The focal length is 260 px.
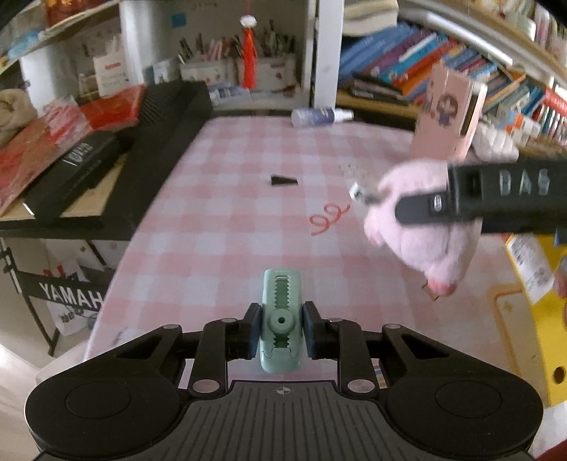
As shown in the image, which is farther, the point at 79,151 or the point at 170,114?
the point at 170,114

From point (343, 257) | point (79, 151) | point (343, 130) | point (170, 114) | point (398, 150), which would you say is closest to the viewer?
point (343, 257)

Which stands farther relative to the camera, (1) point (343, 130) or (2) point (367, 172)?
(1) point (343, 130)

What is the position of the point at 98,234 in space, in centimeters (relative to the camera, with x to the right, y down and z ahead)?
(-22.4, -1.2, 26.1)

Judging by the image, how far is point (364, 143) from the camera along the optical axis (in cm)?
38.7

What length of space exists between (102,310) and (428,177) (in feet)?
0.859

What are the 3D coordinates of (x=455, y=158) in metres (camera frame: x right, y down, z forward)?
(0.226, -0.114, 0.286)

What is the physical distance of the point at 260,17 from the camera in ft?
1.565

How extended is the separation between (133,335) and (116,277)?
0.064 m

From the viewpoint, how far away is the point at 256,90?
20.84 inches

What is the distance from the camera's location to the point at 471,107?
0.745 ft

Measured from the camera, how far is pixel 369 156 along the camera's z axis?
0.359 m

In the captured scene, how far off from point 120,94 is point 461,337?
630 millimetres

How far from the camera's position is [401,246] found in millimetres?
143

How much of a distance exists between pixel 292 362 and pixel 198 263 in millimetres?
134

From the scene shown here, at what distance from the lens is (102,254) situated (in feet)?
2.853

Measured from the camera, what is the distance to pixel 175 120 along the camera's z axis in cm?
34.0

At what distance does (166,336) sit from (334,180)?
0.891 ft

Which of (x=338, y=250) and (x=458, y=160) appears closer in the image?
(x=338, y=250)

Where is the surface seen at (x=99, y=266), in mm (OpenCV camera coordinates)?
(-760, 89, 889)

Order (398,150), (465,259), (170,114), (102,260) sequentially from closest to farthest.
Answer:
(465,259) < (170,114) < (398,150) < (102,260)

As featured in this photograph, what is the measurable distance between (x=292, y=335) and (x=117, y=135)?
1.162 ft

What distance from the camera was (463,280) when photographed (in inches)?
8.45
